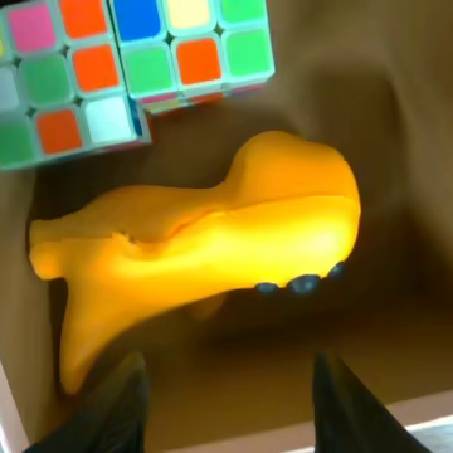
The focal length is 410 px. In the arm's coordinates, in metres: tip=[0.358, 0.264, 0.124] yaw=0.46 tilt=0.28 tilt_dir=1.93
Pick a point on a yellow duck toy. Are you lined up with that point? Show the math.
Yellow duck toy: at (160, 247)
Going straight down, the gripper lands at: (214, 287)
Error right in the image ≈ -0.021 m
Error up in the image ≈ 0.017 m
Image right, in the arm's axes = (cos(yaw), sin(yaw)) = (cos(0.46), sin(0.46)) = (0.896, 0.444)
Image up, in the arm's axes = (-sin(yaw), cos(yaw)) = (-0.444, 0.896)
Move = error right × image right + error up × image up = -0.021 × (0.896, 0.444) + 0.017 × (-0.444, 0.896) = (-0.026, 0.006) m
New position = tip + move = (0.358, 0.264) + (-0.026, 0.006) = (0.332, 0.270) m
Length of the move = √((-0.026)² + 0.006²) = 0.027 m
Lined up (within 0.02 m)? 0.027 ≥ 0.02, so no
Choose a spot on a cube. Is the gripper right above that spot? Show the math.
Cube: at (92, 61)
Going straight down, the gripper lands at: (214, 287)
Error right in the image ≈ -0.047 m
Error up in the image ≈ 0.086 m
Image right, in the arm's axes = (cos(yaw), sin(yaw)) = (cos(0.46), sin(0.46)) = (0.896, 0.444)
Image up, in the arm's axes = (-sin(yaw), cos(yaw)) = (-0.444, 0.896)
Move = error right × image right + error up × image up = -0.047 × (0.896, 0.444) + 0.086 × (-0.444, 0.896) = (-0.080, 0.056) m
New position = tip + move = (0.358, 0.264) + (-0.080, 0.056) = (0.278, 0.320) m
Length of the move = √((-0.080)² + 0.056²) = 0.098 m
Lined up (within 0.02 m)? 0.098 ≥ 0.02, so no
